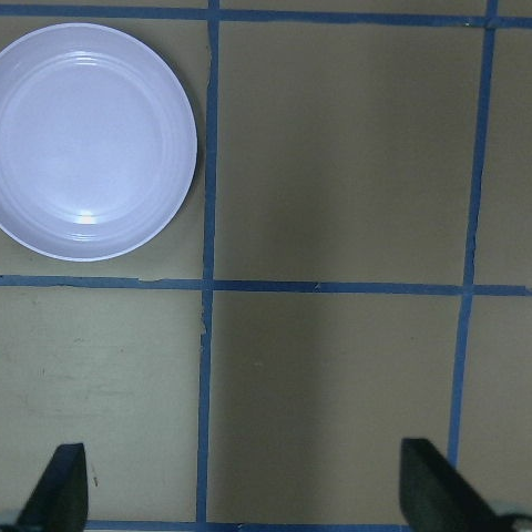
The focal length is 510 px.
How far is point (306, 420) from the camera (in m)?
0.496
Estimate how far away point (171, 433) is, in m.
0.497
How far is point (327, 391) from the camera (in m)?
0.493
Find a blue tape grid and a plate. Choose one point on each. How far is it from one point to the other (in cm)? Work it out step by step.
Blue tape grid: at (208, 285), depth ≈ 48.1 cm
Plate: at (80, 137), depth ≈ 46.2 cm
Gap across the image ≈ 17.6 cm
Depth gap = 48.1 - 46.2 = 1.9 cm
Distance = sqrt(gap across the image^2 + depth gap^2) = sqrt(17.6^2 + 1.9^2) = 17.7 cm
